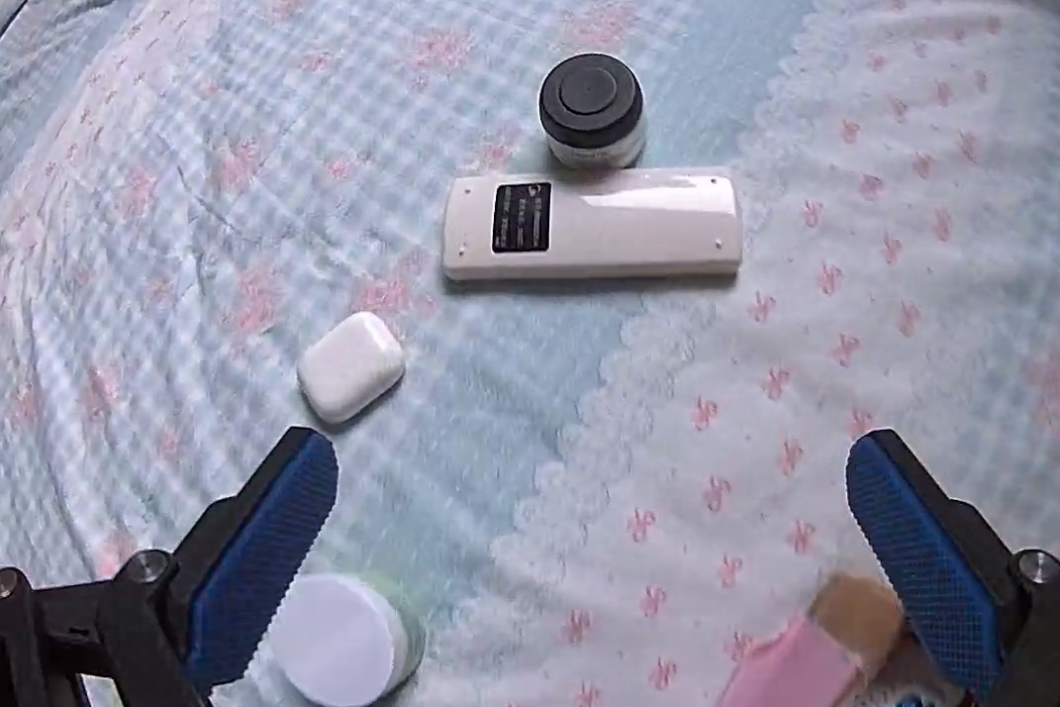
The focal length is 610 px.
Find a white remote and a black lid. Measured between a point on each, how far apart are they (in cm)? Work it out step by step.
White remote: at (637, 223), depth ≈ 30.4 cm
Black lid: at (588, 102), depth ≈ 29.8 cm
Gap in the image plane ≈ 6.5 cm
Depth gap = 30.4 − 29.8 = 0.6 cm
Total distance = √(gap in the image plane² + depth gap²) = √(6.5² + 0.6²) = 6.5 cm
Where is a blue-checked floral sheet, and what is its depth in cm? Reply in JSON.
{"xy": [165, 120], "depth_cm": 39.1}
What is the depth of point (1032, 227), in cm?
29.1
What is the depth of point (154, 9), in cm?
45.0
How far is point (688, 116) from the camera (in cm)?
34.0
